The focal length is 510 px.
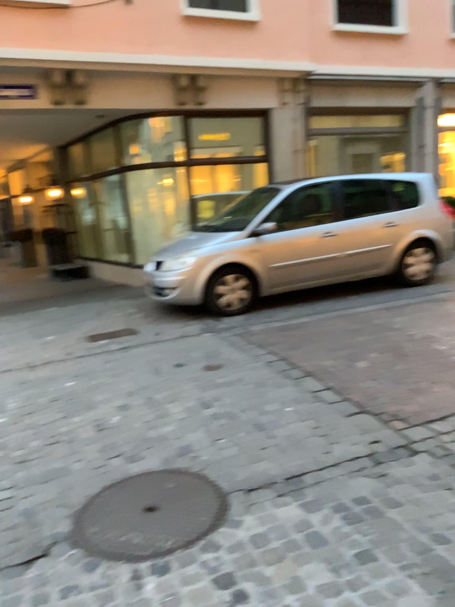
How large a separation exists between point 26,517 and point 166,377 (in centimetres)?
178

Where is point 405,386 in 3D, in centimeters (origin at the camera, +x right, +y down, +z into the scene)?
(124, 62, 351)

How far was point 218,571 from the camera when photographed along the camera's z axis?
1.92 meters

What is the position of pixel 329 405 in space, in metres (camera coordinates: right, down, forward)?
(0.68, 0.72, 3.35)

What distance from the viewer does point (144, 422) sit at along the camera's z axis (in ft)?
10.8

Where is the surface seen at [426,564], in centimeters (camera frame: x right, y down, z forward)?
(74, 98, 187)

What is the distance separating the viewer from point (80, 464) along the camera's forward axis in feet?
9.25

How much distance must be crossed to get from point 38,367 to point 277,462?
2723 mm

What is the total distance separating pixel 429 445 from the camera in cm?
274

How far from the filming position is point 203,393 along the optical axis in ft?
12.0

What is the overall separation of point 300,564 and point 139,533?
717 millimetres

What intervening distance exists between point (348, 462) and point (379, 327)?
2.41 metres

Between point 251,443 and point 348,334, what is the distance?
2.15 metres

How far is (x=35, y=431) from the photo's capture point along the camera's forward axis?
10.7 ft

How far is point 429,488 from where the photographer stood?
2.35 metres

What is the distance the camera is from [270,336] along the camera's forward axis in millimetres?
4914

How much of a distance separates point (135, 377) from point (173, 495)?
1744mm

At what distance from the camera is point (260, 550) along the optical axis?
2.02 m
